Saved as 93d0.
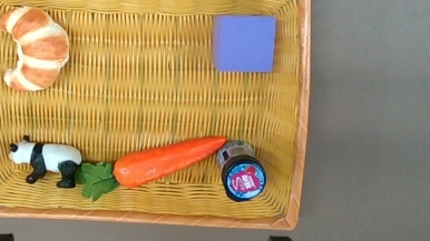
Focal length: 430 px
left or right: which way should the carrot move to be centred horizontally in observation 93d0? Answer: right
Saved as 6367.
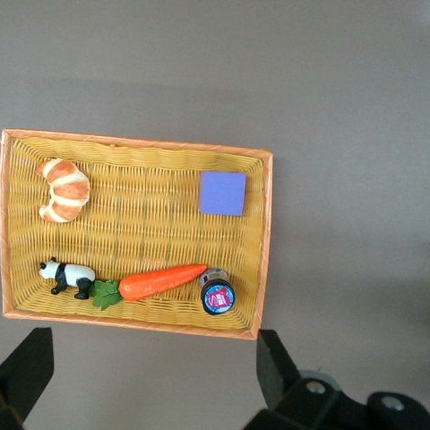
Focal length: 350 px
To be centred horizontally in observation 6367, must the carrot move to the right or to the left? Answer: right
